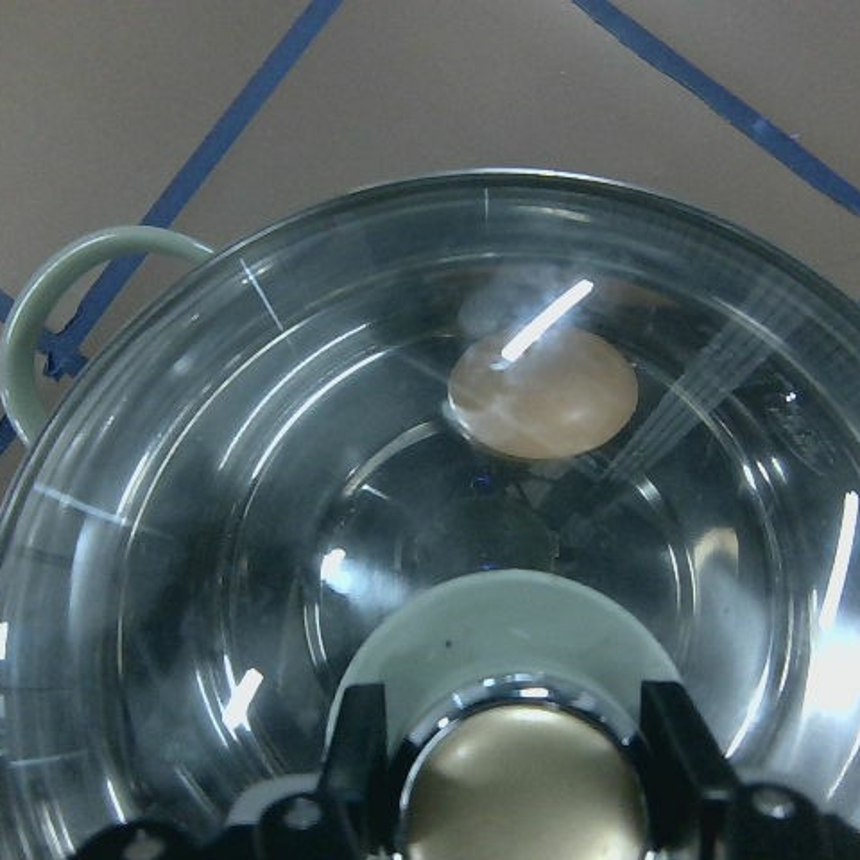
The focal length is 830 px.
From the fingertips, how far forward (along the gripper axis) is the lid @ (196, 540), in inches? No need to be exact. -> It's 3 in.
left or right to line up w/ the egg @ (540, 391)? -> right
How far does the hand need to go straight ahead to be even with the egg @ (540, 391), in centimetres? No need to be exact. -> 11 cm in the pointing direction.
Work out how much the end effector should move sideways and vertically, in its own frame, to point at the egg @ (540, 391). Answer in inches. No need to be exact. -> Move 1 in right and 2 in up.
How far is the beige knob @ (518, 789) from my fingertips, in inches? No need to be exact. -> It measures 1 in.
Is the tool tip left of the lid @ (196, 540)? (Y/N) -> N
